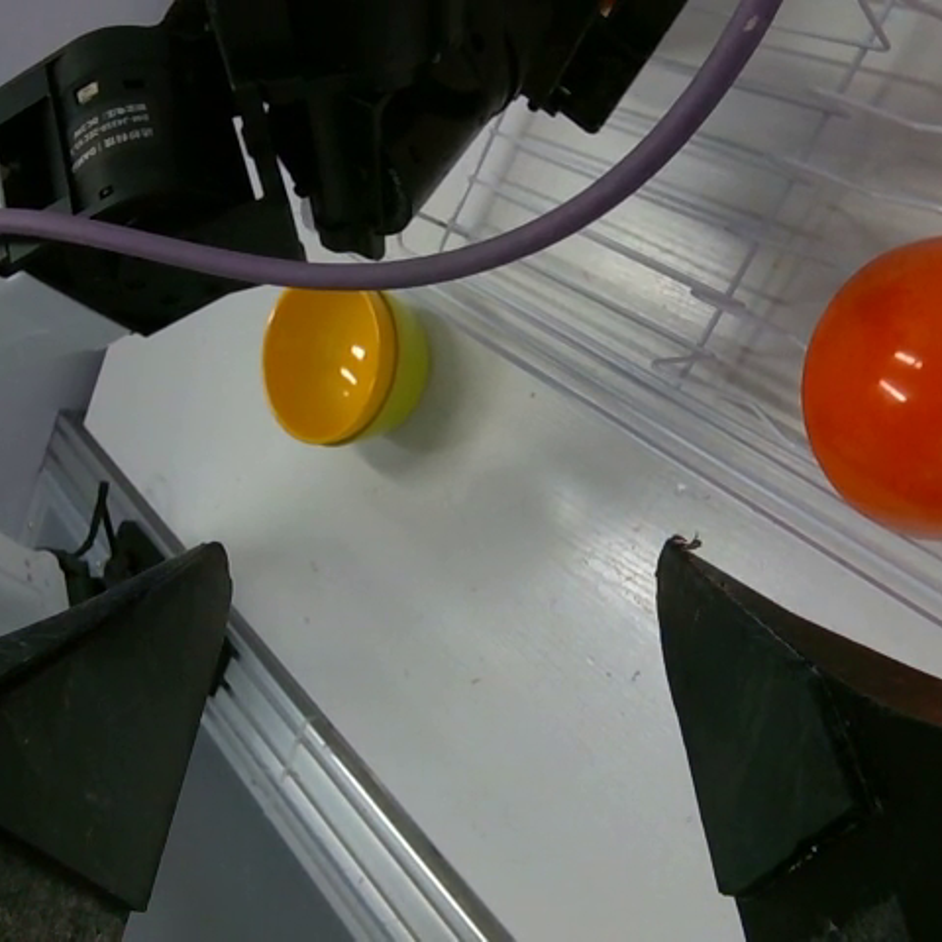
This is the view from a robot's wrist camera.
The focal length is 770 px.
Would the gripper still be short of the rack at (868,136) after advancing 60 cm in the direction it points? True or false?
false
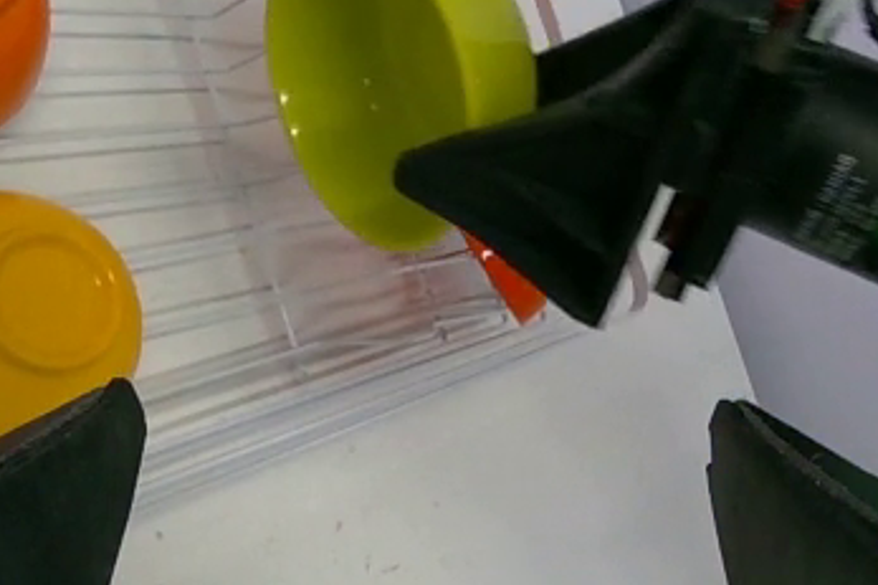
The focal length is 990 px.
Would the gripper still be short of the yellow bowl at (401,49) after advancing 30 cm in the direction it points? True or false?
false
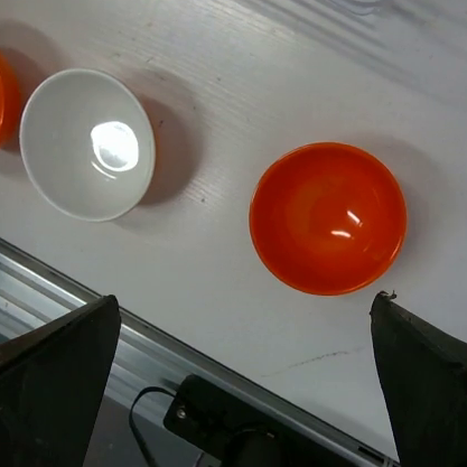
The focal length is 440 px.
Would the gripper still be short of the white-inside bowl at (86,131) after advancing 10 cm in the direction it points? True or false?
true
